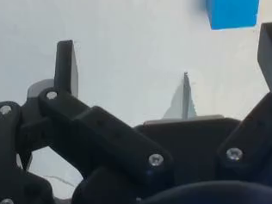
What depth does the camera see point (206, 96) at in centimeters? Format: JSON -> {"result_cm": 73.4}
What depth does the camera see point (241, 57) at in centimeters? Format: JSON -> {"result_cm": 68.7}
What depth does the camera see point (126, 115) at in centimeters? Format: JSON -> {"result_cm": 75.7}
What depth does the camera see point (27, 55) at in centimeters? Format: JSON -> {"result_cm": 67.6}
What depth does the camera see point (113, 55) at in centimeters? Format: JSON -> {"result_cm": 67.8}
